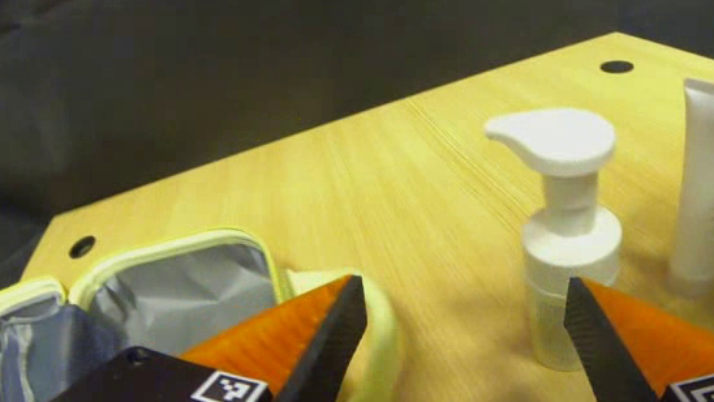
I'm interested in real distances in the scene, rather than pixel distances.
I'd like to know the distance between the point at (639, 373) and the point at (408, 281). No need to be exact.

28 centimetres

Between the point at (297, 115) and the point at (408, 281), which is at greater depth?

The point at (297, 115)

How far does the point at (203, 29) lie from the point of view of this shot? No need to be exact.

50 centimetres

Depth estimate for the point at (639, 373), please. No need to be exact.

8 centimetres

checking depth order, the point at (507, 256) or the point at (426, 51) nearer the camera?

The point at (507, 256)

